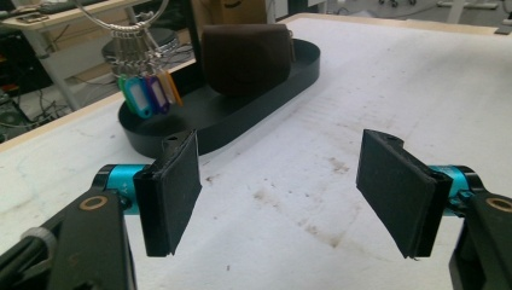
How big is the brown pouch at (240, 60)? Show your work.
Actual span ≈ 10.5 cm
Edges: (203, 60), (291, 60)
Span in the image = 291 - 203 = 88 px
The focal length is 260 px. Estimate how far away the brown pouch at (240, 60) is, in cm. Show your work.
Distance = focal length · actual span / span in the image = 260 · 10.5 / 88 = 31.0 cm
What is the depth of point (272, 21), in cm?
215.2
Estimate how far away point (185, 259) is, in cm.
17.8
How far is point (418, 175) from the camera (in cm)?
7.2
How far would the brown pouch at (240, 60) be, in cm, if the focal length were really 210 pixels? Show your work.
Distance = focal length · actual span / span in the image = 210 · 10.5 / 88 = 25.1 cm
